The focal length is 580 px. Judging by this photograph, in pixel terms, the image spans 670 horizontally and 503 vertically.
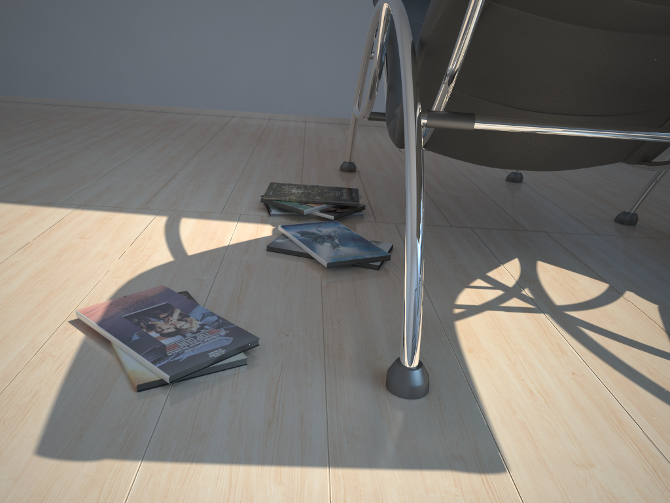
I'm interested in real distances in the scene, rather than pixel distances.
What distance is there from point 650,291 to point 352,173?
1374 millimetres

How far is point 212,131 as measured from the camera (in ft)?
11.0

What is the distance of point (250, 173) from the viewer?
2418mm

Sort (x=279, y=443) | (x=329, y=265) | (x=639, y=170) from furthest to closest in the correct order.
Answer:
(x=639, y=170) → (x=329, y=265) → (x=279, y=443)

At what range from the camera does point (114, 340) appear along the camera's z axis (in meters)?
1.02

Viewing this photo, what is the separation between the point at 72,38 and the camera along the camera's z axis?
3.79 m

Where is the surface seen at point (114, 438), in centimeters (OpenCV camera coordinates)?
(-31, 26, 81)

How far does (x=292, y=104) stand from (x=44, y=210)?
2.48 meters

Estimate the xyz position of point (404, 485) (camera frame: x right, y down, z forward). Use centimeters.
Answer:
(9, 31, 76)

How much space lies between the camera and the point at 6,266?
4.39ft

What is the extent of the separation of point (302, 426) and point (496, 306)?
637 millimetres

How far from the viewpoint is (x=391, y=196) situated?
222 centimetres

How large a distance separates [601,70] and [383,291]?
0.65m

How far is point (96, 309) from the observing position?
1.11 meters

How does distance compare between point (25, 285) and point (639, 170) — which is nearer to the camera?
point (25, 285)

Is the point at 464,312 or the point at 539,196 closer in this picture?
the point at 464,312

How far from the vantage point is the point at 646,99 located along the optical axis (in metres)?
1.25

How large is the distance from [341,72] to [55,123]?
5.96 feet

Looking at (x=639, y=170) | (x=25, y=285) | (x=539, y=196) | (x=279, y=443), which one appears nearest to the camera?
(x=279, y=443)

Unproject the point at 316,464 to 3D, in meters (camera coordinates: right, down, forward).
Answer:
(-0.03, 0.29, 0.79)

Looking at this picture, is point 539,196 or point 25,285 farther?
point 539,196

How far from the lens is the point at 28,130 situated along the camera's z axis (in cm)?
299

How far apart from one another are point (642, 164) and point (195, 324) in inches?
47.7
